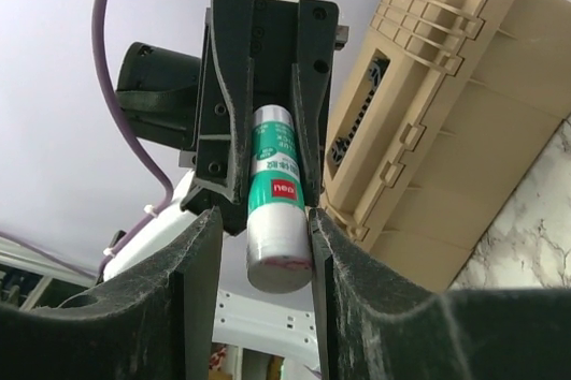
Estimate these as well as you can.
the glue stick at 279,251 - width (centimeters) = 2
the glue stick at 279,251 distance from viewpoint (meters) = 0.12
